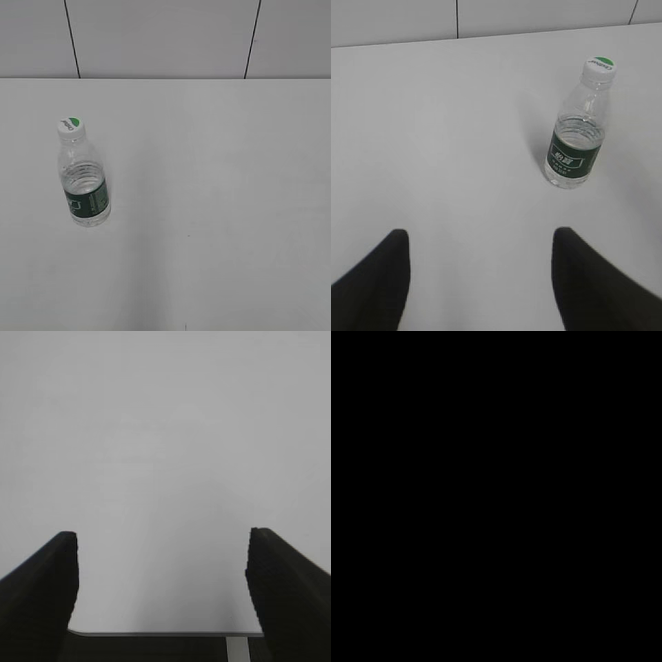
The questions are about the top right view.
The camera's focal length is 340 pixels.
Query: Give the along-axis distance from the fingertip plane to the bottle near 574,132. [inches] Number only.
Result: 10.4
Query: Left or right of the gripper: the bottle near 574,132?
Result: right
